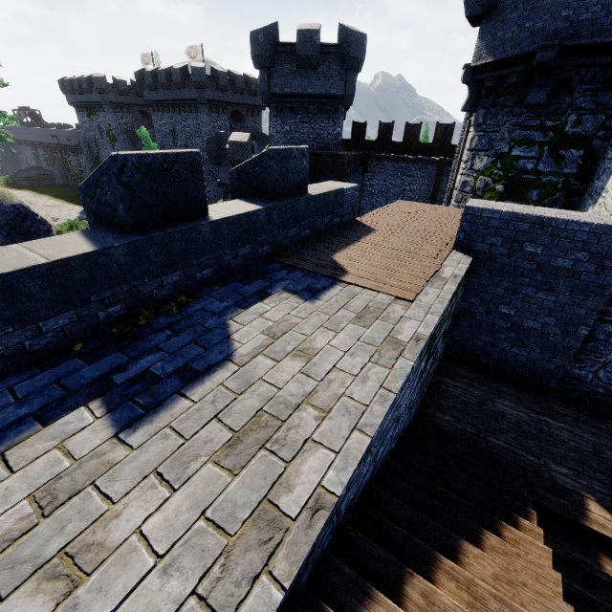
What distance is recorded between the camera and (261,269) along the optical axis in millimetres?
5895

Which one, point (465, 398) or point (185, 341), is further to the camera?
point (465, 398)

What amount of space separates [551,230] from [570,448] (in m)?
4.28

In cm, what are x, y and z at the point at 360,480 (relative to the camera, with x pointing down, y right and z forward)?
(165, 52, 289)

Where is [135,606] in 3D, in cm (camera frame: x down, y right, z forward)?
(168, -95, 171)

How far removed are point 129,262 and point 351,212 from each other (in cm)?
656

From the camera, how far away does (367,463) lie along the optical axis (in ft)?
9.57

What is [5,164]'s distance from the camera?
237 feet

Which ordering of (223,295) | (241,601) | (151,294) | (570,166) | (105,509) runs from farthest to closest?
(570,166)
(223,295)
(151,294)
(105,509)
(241,601)

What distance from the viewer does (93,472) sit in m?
2.38

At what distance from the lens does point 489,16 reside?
32.5ft

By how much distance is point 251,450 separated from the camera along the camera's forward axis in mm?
2582

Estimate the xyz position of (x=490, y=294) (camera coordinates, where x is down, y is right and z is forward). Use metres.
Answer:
(-0.28, 4.33, 7.19)

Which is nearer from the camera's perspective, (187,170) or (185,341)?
(185,341)

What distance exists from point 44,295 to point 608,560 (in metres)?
8.34

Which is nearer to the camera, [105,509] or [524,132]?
[105,509]

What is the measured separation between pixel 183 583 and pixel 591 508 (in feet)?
21.1

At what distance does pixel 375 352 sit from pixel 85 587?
3.13 meters

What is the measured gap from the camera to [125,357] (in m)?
3.53

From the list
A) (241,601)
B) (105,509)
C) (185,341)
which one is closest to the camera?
(241,601)

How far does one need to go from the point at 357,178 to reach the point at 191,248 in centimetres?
2106

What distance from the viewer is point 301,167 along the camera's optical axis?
6.82 metres

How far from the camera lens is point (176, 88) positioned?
33531 mm
